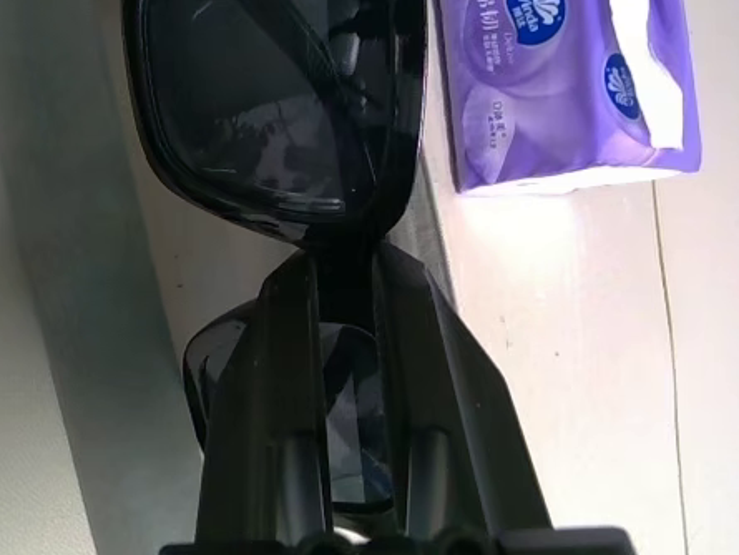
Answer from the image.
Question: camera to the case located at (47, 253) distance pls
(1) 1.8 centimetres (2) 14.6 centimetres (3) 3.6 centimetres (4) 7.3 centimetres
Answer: (2)

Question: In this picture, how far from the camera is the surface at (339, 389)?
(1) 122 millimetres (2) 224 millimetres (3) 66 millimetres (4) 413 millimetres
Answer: (1)

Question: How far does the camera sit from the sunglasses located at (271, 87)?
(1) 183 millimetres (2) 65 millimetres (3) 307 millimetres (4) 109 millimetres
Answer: (4)

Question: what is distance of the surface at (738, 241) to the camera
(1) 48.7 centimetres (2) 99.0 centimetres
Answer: (1)

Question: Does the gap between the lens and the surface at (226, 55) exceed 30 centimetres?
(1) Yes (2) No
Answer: (2)

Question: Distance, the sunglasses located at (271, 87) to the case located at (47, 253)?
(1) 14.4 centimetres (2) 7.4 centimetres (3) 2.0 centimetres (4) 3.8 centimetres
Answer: (2)

